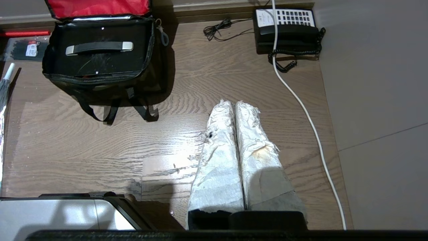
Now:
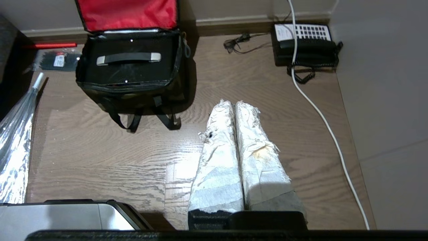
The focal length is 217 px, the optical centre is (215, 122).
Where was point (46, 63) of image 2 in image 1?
[18, 53]
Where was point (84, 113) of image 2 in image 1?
[59, 106]
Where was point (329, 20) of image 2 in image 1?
[314, 4]
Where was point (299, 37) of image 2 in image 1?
[281, 23]
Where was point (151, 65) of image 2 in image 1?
[123, 55]
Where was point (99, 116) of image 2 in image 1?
[74, 108]
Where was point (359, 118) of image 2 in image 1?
[339, 108]
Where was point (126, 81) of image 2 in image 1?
[97, 72]
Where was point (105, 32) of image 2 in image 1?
[74, 19]
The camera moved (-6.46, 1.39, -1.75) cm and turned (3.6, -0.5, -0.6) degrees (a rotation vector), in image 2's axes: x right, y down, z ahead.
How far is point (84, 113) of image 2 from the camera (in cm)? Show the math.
Same point in image 1: (59, 106)
Lens distortion: small
Without the rotation = (59, 106) rotated by (-3.6, 0.5, 0.6) degrees = (62, 118)
Disparity in x = 62 - 84 = -22 px
Pixels from centre = 62 - 215 = -153 px
Depth = (focal length * move right - pixels from centre * move ahead) / disparity = (217 * (-6.46) - (-153) * (-1.75)) / (-22) = (-1401.82 - 267.75) / (-22) = -1669.57 / (-22) = 75.9 cm
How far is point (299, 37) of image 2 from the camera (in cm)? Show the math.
Same point in image 1: (281, 23)
Lens distortion: small
Without the rotation = (281, 23) rotated by (-3.6, 0.5, 0.6) degrees = (282, 39)
Disparity in x = 282 - 299 = -17 px
Pixels from centre = 282 - 215 = 67 px
Depth = (focal length * move right - pixels from centre * move ahead) / disparity = (217 * (-6.46) - 67 * (-1.75)) / (-17) = (-1401.82 - (-117.25)) / (-17) = -1284.57 / (-17) = 75.6 cm
